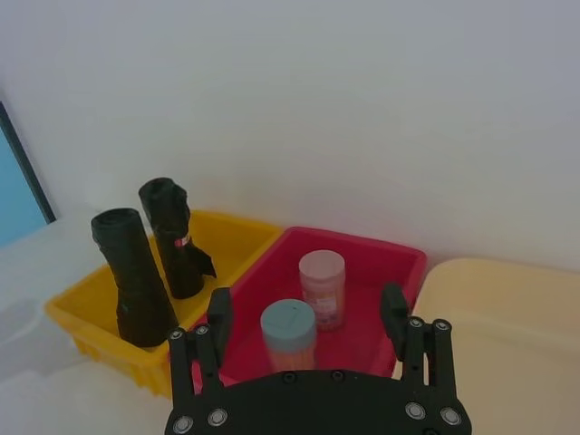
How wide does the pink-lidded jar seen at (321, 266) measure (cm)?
I'd say 4.4 centimetres.
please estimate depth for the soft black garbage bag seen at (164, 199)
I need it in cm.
The camera is 40.3 centimetres from the soft black garbage bag seen at (164, 199).
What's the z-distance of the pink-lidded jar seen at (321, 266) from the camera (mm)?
382 millimetres.
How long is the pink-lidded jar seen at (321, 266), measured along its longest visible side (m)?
0.089 metres end to end.
